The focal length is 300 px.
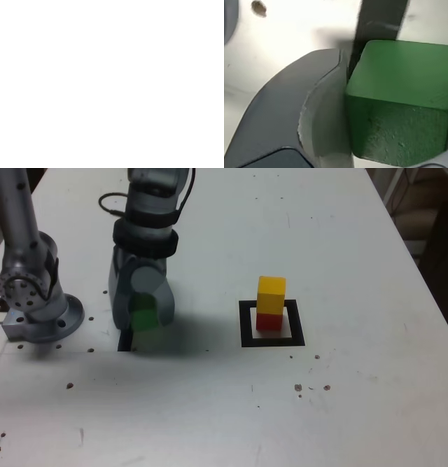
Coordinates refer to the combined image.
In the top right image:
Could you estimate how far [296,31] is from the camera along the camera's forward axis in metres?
0.16

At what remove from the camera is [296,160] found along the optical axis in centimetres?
7.2

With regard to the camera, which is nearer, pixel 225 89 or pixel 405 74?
pixel 405 74

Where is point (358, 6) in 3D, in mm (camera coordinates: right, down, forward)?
(10, -35, 133)

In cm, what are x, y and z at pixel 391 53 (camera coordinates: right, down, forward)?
(2.4, -1.3, 12.8)

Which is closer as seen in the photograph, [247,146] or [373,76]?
[247,146]

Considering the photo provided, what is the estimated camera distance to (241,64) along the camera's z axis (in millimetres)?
190

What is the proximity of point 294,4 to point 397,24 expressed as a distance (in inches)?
1.98

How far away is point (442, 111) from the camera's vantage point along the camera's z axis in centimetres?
10.0

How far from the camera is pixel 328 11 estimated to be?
0.14m

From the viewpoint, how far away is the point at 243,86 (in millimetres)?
204

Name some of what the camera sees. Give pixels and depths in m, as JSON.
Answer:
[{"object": "green cube", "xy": [403, 102], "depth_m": 0.104}]

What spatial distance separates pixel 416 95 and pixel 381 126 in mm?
19

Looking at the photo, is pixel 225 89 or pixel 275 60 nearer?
pixel 275 60

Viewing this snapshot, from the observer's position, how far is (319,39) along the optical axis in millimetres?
154

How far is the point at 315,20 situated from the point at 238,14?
0.149ft

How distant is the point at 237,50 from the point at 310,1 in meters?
0.07

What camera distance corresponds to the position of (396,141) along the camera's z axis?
0.380 ft
